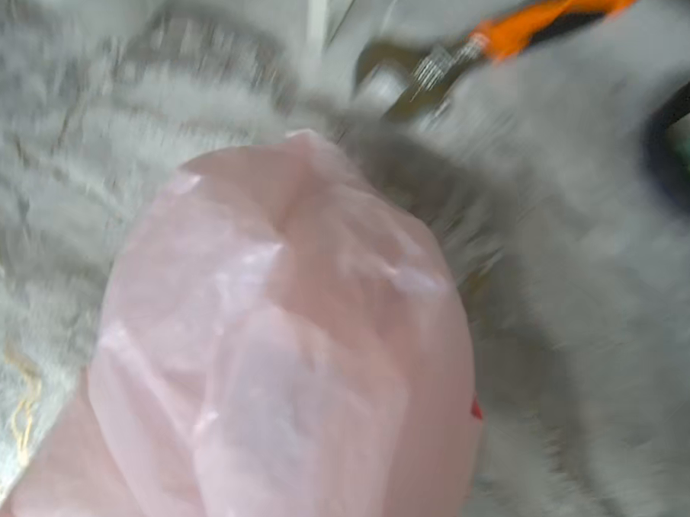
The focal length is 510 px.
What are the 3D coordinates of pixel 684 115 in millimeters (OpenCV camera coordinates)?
(194, -75, 325)

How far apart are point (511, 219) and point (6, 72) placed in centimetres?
31.3

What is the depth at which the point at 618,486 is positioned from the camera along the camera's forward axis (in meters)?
0.296

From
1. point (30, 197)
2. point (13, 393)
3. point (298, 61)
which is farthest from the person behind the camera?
point (298, 61)

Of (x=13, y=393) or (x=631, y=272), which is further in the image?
(x=631, y=272)

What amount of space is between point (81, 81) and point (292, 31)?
13.0 cm

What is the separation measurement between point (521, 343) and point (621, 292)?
2.67 inches

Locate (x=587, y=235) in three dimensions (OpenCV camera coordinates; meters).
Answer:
(0.143, -0.011, 0.325)

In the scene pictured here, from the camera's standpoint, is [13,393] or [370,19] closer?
[13,393]

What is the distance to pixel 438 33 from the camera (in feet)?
1.112

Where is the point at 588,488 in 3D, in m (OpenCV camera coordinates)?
(0.136, 0.123, 0.294)

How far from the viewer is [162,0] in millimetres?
310

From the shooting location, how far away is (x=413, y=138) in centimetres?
32.3

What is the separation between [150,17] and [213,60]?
0.143 ft

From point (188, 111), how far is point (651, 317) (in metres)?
0.298

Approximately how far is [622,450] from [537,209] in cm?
14.0

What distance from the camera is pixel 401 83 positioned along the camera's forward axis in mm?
321

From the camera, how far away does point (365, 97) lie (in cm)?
32.3

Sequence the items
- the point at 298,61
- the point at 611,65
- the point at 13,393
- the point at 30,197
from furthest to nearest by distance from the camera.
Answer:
the point at 611,65, the point at 298,61, the point at 30,197, the point at 13,393

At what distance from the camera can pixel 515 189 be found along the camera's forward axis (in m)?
0.325

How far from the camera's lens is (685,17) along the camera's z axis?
0.364 metres

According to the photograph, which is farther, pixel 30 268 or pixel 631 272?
pixel 631 272

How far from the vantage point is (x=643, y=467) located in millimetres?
300
